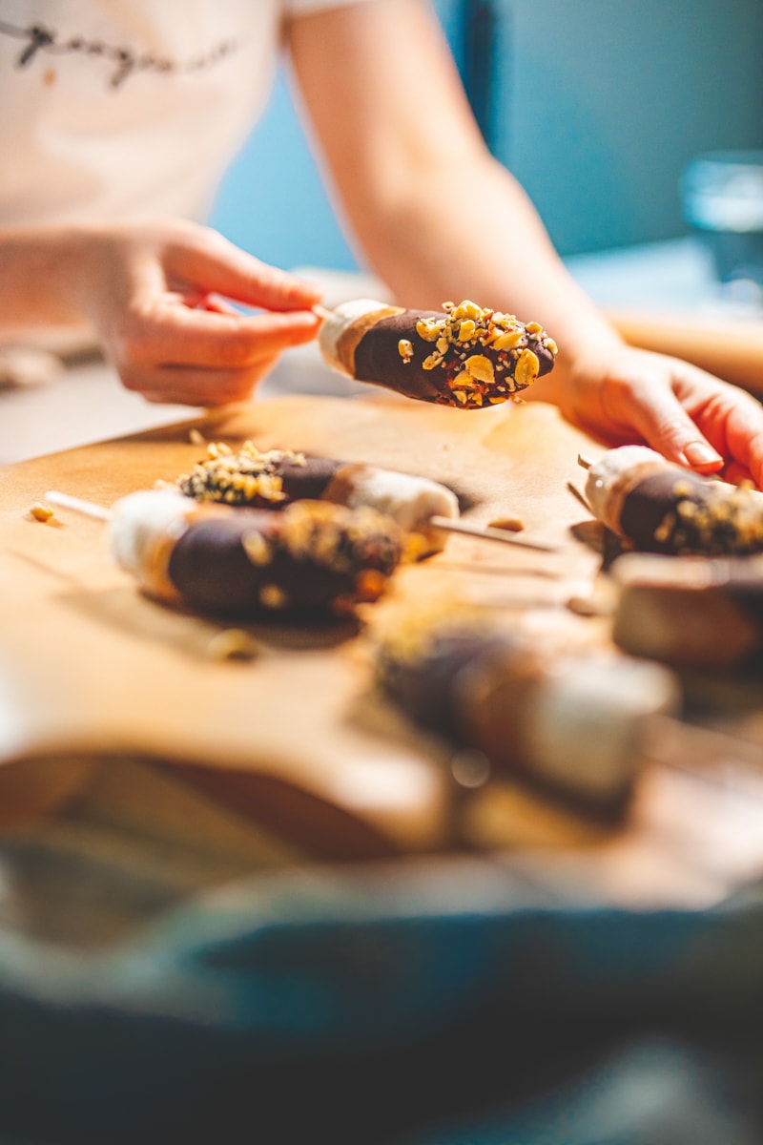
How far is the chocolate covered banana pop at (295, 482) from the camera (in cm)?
62.6
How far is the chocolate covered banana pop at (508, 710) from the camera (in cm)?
48.2
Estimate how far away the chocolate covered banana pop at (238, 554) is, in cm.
55.4
